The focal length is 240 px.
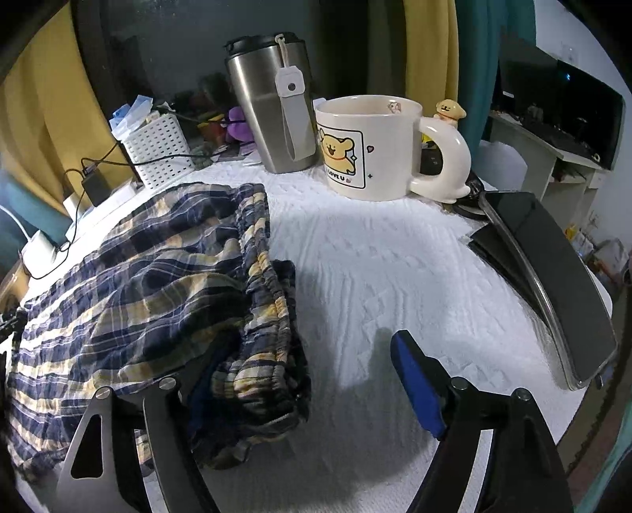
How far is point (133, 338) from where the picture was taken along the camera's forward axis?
0.10 metres

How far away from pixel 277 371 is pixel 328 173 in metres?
0.19

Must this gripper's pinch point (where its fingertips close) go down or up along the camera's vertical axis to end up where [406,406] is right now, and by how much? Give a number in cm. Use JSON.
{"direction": "down", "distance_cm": 3.0}

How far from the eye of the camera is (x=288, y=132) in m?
0.21

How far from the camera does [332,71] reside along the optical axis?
1.362 feet

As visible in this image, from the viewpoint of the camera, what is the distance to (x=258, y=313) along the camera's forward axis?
10.2 cm

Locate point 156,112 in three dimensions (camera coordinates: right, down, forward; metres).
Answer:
(-0.235, -0.236, 0.247)

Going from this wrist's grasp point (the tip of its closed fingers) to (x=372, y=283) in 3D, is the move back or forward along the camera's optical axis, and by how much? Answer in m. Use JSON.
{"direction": "forward", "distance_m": 0.022}

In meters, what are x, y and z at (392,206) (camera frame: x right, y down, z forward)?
(0.067, -0.056, 0.197)

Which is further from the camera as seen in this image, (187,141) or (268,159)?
(187,141)

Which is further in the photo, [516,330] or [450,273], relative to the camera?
[450,273]

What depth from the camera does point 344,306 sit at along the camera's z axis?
14.3cm

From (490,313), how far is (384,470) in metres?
0.11

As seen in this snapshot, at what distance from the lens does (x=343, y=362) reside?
121mm

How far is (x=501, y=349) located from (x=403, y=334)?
0.07 meters

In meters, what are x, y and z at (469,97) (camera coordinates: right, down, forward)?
(0.373, -0.422, 0.385)

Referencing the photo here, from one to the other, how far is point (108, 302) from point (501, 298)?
252mm

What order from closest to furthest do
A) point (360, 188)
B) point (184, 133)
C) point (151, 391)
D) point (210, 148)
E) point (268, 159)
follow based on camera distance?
point (151, 391)
point (360, 188)
point (268, 159)
point (184, 133)
point (210, 148)

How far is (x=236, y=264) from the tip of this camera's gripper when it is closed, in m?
0.06

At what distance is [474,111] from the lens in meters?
0.41

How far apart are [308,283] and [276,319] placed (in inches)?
2.43

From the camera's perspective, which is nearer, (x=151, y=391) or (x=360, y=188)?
(x=151, y=391)

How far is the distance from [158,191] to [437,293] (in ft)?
1.32

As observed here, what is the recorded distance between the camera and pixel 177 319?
105mm

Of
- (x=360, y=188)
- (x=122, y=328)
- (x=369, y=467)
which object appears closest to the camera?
(x=369, y=467)

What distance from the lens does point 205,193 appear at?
0.15 m

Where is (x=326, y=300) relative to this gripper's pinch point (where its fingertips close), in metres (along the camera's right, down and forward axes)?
(0.006, -0.019, 0.019)
